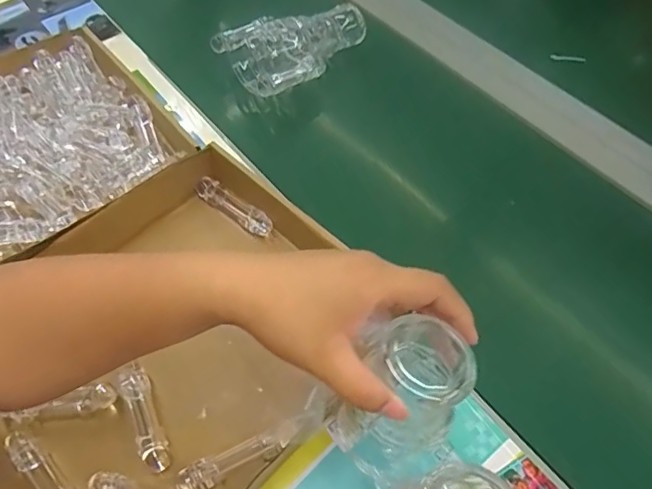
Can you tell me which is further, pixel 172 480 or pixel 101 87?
pixel 101 87

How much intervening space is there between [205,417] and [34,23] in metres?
0.62

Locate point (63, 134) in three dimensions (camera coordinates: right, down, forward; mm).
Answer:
(-279, -117, 542)

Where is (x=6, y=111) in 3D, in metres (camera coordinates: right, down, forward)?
(-0.354, -0.147, 0.565)

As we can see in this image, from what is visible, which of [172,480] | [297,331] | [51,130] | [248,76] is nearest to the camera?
[297,331]

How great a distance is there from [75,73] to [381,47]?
0.39 m

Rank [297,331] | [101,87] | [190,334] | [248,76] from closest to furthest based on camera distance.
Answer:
[297,331] → [190,334] → [101,87] → [248,76]

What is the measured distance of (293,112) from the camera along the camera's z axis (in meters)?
0.75

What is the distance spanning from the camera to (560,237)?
0.65 m

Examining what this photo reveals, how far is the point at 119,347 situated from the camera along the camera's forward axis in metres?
0.32

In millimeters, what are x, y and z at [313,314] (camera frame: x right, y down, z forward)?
(-7, 37, 273)

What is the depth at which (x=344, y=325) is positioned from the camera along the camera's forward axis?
0.904 ft

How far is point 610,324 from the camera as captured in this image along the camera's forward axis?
61.6cm

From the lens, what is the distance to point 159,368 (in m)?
0.45

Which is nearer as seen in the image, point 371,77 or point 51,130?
point 51,130

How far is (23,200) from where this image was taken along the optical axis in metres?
0.53

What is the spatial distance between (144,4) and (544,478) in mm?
1568

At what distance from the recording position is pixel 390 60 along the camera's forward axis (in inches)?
28.27

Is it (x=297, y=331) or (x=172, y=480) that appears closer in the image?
(x=297, y=331)

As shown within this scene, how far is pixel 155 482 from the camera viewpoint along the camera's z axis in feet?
1.31

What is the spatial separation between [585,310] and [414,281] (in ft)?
1.44

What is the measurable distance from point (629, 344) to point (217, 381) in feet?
1.56
